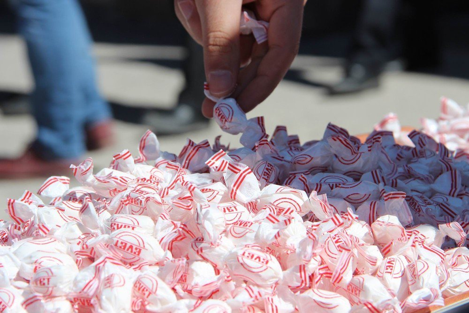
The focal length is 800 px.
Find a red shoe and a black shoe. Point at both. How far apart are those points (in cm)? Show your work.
Red shoe: at (100, 135), depth ~ 233.9 cm
Black shoe: at (175, 120), depth ~ 255.8 cm
Difference across the image ~ 21.2 cm
Depth difference = 255.8 - 233.9 = 21.9 cm
Distance = sqrt(difference across the image**2 + depth difference**2) = sqrt(21.2**2 + 21.9**2) = 30.5 cm
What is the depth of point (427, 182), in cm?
145.2
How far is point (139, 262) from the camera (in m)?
1.283
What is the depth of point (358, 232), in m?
1.323
